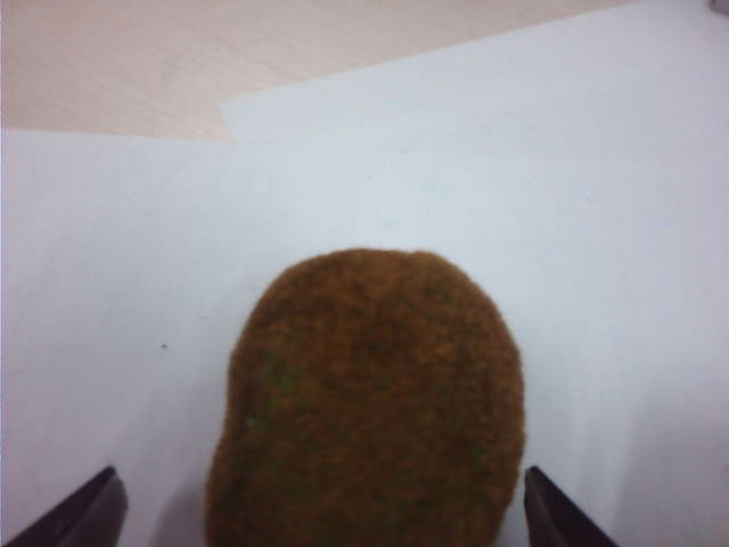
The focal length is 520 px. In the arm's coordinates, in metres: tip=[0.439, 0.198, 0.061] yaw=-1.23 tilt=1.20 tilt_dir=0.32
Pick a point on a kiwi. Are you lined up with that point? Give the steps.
Kiwi: at (373, 427)
Going straight down, the gripper lands at: (322, 473)
Error right in the image ≈ 0.008 m
Error up in the image ≈ 0.002 m
Image right, in the arm's axes = (cos(yaw), sin(yaw)) = (cos(-1.23), sin(-1.23)) = (0.334, -0.942)
Image up, in the arm's axes = (-sin(yaw), cos(yaw)) = (0.942, 0.334)
Move = error right · image right + error up · image up = 0.008 · (0.334, -0.942) + 0.002 · (0.942, 0.334) = (0.005, -0.007) m
Target = tip + move = (0.439, 0.198) + (0.005, -0.007) = (0.444, 0.191) m
Length of the move = √(0.005² + (-0.007)²) = 0.009 m
Lined up (within 0.02 m)? 0.009 < 0.02, so yes
